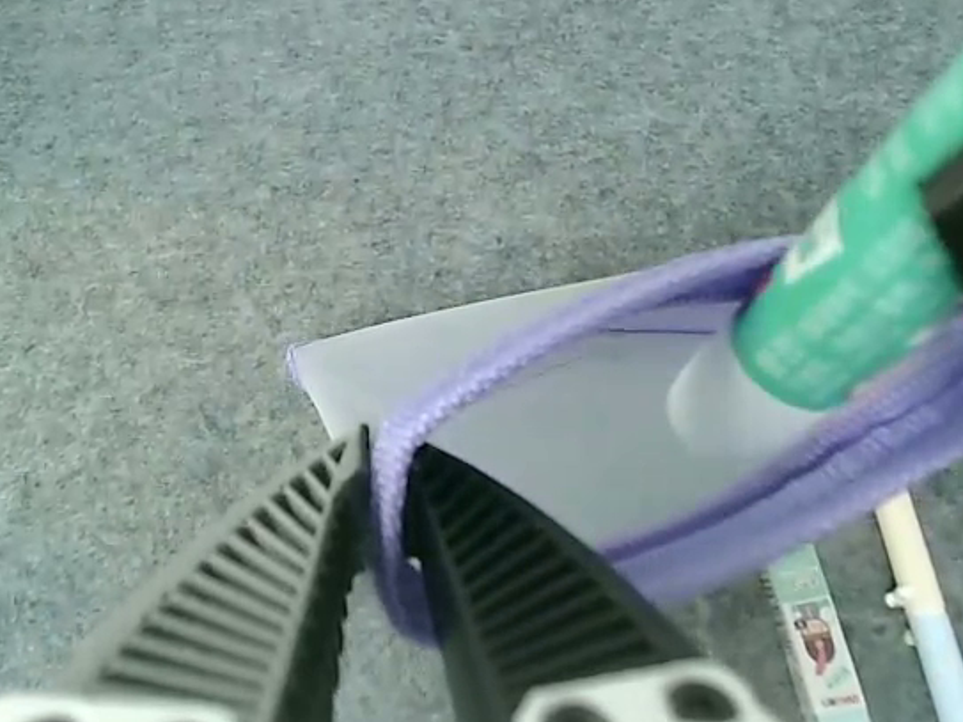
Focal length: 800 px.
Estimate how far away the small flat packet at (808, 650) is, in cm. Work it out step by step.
Actual size ≈ 1.9 cm
Endpoints: (787, 657), (845, 640)
Size in pixels = √((845 - 787)² + (657 - 640)²) = 60 px
Depth = focal length · actual size / size in pixels = 800 · 1.9 / 60 = 25.3 cm
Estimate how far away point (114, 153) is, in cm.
36.6
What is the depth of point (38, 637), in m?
0.29
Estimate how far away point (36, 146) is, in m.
0.37
